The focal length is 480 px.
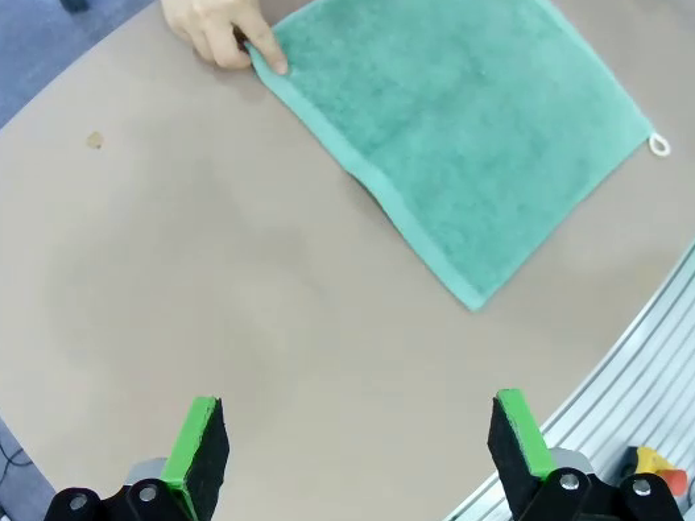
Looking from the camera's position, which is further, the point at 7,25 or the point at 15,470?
the point at 7,25

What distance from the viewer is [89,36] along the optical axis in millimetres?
1300

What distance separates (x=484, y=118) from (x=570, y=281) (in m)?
0.19

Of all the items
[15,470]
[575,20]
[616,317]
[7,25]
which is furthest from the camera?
[7,25]

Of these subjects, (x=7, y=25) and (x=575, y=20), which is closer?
(x=575, y=20)

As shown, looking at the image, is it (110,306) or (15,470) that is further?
(15,470)

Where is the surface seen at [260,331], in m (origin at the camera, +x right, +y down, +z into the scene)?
(-0.076, 0.062, 0.410)

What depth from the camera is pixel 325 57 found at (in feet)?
1.46

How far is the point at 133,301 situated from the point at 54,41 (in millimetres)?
1418

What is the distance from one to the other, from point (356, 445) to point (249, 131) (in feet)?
0.99

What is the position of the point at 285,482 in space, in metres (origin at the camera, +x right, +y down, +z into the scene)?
(-0.057, 0.198, 0.396)

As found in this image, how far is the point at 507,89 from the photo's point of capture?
0.46m

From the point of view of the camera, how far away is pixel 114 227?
0.41 metres

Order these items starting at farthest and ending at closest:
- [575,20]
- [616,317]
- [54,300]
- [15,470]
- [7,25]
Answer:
[7,25] > [15,470] > [575,20] > [616,317] > [54,300]

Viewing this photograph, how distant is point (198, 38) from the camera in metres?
0.40

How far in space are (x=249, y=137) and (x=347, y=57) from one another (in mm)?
127

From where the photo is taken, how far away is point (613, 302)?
1.465ft

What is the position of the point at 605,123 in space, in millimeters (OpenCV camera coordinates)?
(290, -157, 471)

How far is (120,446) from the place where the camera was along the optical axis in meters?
0.38

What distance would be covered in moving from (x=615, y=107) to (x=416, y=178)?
0.27m

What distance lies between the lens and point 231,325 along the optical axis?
0.41m

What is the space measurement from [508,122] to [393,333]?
0.24m

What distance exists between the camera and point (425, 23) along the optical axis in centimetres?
46.2
